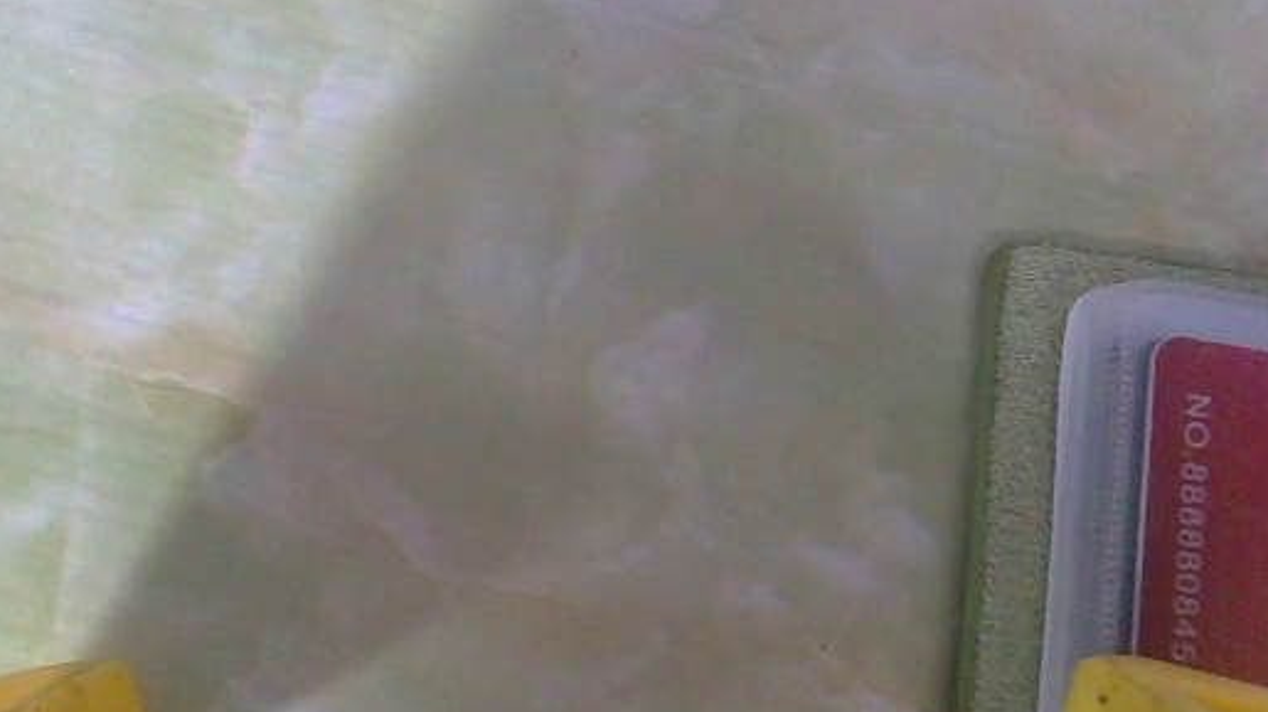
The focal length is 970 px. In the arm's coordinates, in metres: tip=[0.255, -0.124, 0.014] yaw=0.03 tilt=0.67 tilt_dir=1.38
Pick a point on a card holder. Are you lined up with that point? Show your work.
Card holder: pixel (1000, 570)
Going straight down, the gripper lands at: (583, 638)
Error right in the picture ≈ 0.047 m
Error up in the picture ≈ 0.007 m
Picture right, in the arm's axes = (cos(yaw), sin(yaw)) = (cos(0.03), sin(0.03)) = (1.000, 0.030)
Picture up, in the arm's axes = (-sin(yaw), cos(yaw)) = (-0.030, 1.000)
Move = error right × picture right + error up × picture up = 0.047 × (1.000, 0.030) + 0.007 × (-0.030, 1.000) = (0.047, 0.008) m
New position = tip + move = (0.255, -0.124) + (0.047, 0.008) = (0.302, -0.116) m
Length of the move = √(0.047² + 0.008²) = 0.048 m
Lined up (within 0.02 m)? 0.048 ≥ 0.02, so no
